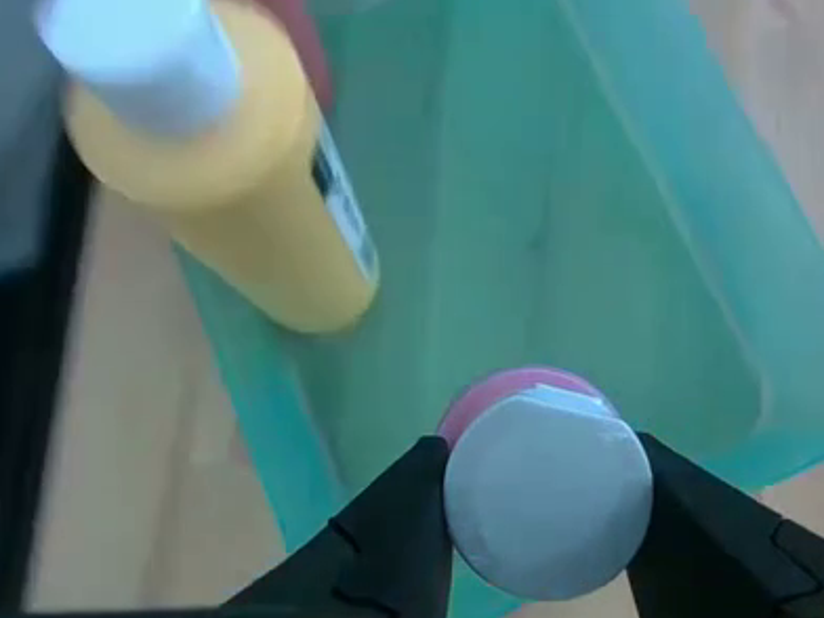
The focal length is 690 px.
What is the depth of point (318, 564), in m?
0.066
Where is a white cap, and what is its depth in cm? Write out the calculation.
Pixel: (131, 32)
Opposite edges: (57, 58), (236, 58)
Span in the image = 236 − 57 = 179 px
Physical span ≈ 3.1 cm
Distance = focal length × physical span / span in the image = 690 × 3.1 / 179 = 11.9 cm
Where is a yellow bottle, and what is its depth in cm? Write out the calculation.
Pixel: (196, 120)
Opposite edges: (114, 190), (319, 107)
Span in the image = √((319 − 114)² + (190 − 107)²) = 221 px
Physical span ≈ 4.7 cm
Distance = focal length × physical span / span in the image = 690 × 4.7 / 221 = 14.7 cm
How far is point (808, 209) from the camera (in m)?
0.282
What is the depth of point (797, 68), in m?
0.293
